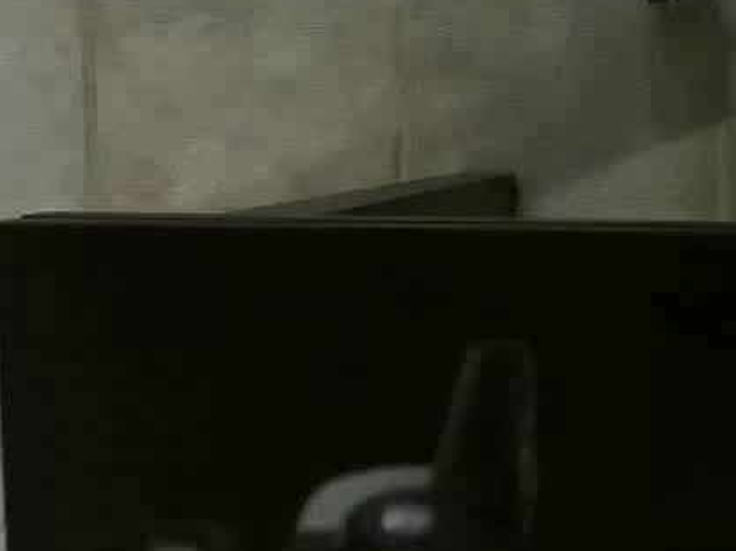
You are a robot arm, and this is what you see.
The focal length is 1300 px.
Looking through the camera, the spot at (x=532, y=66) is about 113.7 centimetres away.
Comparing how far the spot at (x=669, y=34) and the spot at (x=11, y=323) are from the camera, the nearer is the spot at (x=11, y=323).
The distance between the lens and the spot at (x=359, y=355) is 50.8 centimetres.
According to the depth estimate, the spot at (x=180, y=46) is 123.8 centimetres from the camera.
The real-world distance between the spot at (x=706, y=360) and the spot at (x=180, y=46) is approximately 85.9 centimetres.
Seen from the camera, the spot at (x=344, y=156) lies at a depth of 120.2 centimetres.
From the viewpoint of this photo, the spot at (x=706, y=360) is 46.5 centimetres away.
